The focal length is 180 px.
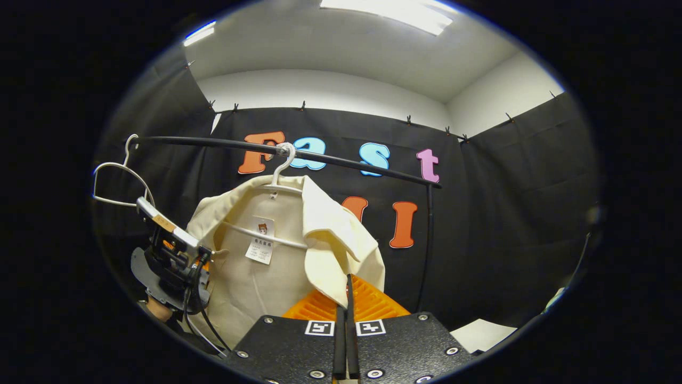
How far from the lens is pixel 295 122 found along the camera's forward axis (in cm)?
104.0

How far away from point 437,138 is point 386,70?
4.364 ft

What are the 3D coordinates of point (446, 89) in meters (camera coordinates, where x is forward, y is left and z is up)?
(1.565, -1.434, 1.667)

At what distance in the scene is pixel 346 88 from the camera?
156.8 centimetres

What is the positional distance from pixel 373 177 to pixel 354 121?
1.539 feet

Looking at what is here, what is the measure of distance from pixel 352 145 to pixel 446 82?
1.914 m

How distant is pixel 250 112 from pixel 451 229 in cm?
172.6

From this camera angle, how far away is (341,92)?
154.9 centimetres

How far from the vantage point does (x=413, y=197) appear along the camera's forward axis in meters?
1.025

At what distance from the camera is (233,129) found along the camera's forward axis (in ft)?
3.091

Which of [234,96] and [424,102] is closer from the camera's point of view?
[234,96]

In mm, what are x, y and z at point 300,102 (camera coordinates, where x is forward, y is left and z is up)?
(1417, 414, 1046)

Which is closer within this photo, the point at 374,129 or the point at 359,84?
the point at 374,129

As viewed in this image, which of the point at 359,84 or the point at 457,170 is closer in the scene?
the point at 457,170

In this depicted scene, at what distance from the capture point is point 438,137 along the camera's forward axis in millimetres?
1104

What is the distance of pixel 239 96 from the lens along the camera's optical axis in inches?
45.53

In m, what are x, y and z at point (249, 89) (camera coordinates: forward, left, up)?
(1.201, 0.940, 1.222)

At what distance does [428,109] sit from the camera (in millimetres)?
1712

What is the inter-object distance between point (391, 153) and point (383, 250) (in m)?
0.687

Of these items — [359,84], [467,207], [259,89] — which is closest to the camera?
[467,207]

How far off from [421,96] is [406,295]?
2.489 metres

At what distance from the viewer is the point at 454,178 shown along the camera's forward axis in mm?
1039

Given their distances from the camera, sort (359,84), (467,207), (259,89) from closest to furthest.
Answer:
(467,207) < (259,89) < (359,84)
